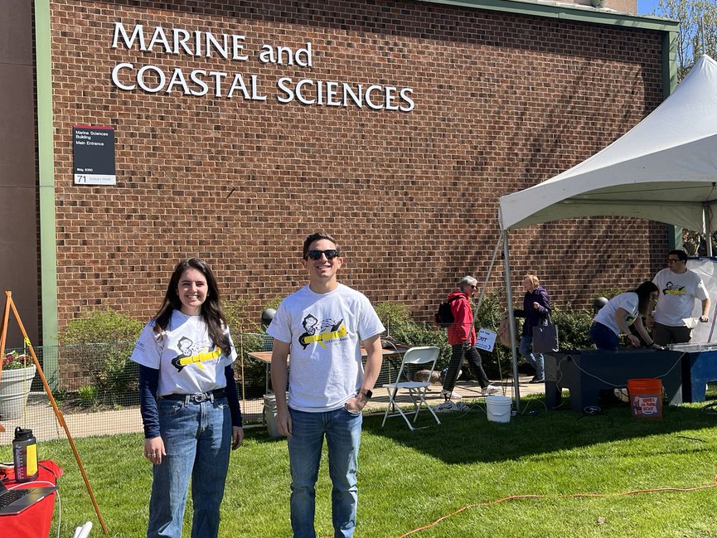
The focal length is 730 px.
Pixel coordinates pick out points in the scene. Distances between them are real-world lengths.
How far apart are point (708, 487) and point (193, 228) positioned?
8.67 metres

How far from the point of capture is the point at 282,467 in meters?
6.93

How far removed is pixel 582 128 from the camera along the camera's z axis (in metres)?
15.2

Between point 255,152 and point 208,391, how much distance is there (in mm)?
8997

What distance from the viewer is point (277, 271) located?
41.6 ft

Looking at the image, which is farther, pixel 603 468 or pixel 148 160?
pixel 148 160

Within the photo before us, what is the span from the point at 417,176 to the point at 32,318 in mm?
7166

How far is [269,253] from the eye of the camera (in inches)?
497

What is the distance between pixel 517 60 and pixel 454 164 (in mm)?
2612

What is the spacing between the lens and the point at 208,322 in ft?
13.5

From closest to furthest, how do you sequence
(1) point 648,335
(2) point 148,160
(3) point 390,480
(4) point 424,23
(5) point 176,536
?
(5) point 176,536 → (3) point 390,480 → (1) point 648,335 → (2) point 148,160 → (4) point 424,23

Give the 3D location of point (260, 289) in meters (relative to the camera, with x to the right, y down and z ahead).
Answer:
(-1.69, 0.36, 12.57)

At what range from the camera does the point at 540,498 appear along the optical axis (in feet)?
18.5

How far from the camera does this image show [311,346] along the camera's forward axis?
4.24 m

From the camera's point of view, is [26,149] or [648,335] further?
[26,149]

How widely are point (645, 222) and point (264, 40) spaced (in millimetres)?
8770

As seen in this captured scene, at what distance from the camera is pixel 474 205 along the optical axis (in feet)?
46.8

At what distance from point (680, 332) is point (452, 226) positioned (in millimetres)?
5087

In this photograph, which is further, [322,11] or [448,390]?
[322,11]

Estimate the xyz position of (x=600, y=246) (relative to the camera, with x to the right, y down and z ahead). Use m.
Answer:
(5.00, -0.46, 15.26)

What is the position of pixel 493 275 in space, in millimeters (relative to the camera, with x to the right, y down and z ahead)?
(2640, 130, 14396)

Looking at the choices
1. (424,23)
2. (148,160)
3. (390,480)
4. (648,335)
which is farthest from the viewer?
(424,23)

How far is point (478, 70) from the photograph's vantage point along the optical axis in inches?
566
